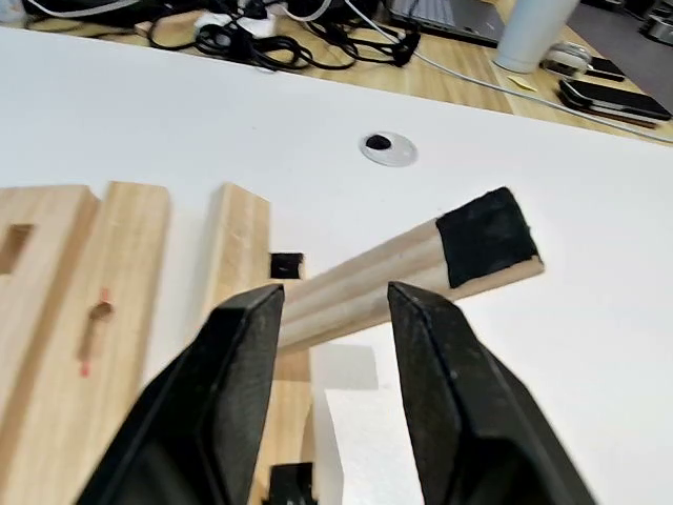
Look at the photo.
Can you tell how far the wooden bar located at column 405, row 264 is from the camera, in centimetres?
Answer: 11.6
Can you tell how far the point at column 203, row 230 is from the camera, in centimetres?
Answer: 21.5
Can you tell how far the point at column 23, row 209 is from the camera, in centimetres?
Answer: 17.5
